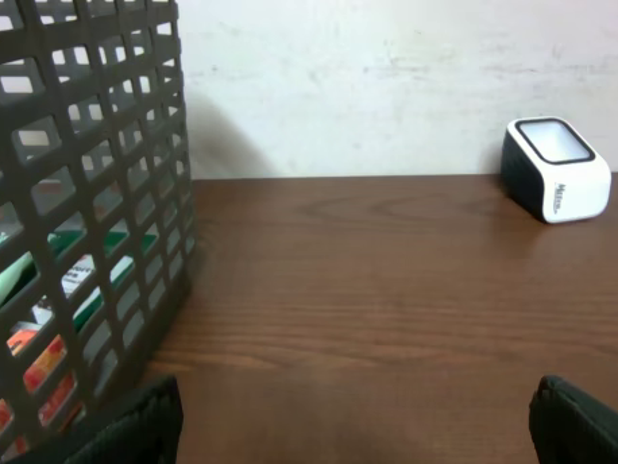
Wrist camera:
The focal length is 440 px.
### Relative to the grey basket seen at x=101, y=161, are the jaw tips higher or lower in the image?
Lower

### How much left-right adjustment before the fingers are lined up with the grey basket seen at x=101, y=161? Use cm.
Left by 13.2 centimeters

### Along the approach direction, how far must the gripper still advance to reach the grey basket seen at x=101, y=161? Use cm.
About 15.4 centimeters

